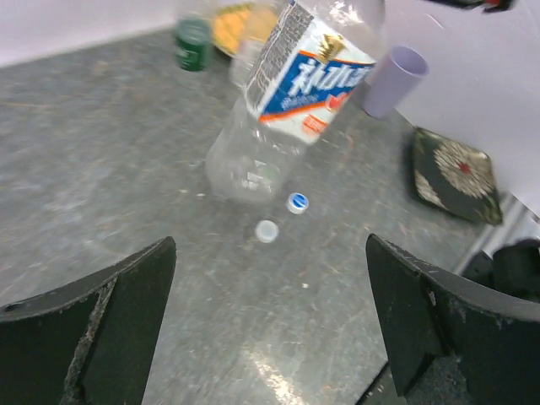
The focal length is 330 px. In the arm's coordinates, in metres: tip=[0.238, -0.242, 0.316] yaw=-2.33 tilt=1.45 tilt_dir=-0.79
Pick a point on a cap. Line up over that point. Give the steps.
Cap: at (297, 202)
Going straight down, the gripper lands at: (205, 350)
Error right in the image: about 0.117 m
Error up in the image: about 0.218 m
Image right, in the arm's axes = (cos(yaw), sin(yaw)) = (cos(-2.33), sin(-2.33)) = (-0.688, -0.725)
Image up, in the arm's axes = (-sin(yaw), cos(yaw)) = (0.725, -0.688)
Move = error right * image right + error up * image up = 0.117 * (-0.688, -0.725) + 0.218 * (0.725, -0.688) = (0.078, -0.235) m
Goal = tip + move = (0.238, -0.242) + (0.078, -0.235) = (0.316, -0.477) m
Length of the move = sqrt(0.078^2 + (-0.235)^2) = 0.248 m
Lined up before moving (within 0.02 m)? 0.248 >= 0.02, so no
